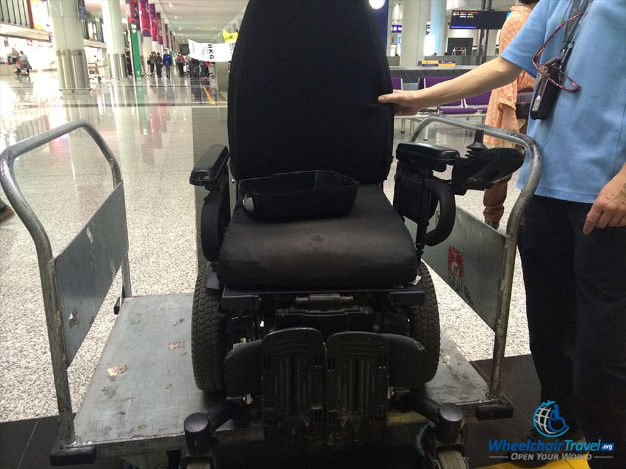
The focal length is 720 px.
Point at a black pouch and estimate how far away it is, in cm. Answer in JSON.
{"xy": [546, 91], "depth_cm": 172.0}
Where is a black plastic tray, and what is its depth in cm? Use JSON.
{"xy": [299, 196], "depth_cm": 179.3}
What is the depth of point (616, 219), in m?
1.582
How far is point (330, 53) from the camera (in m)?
1.991
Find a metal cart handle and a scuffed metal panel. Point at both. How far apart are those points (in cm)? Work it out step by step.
Metal cart handle: at (509, 233), depth: about 177.6 cm
Scuffed metal panel: at (89, 269), depth: about 190.0 cm
Gap in the image plane: about 107.6 cm
Depth gap = 190.0 - 177.6 = 12.4 cm
Distance = sqrt(gap in the image plane^2 + depth gap^2) = sqrt(107.6^2 + 12.4^2) = 108.3 cm
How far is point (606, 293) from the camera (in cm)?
166.4
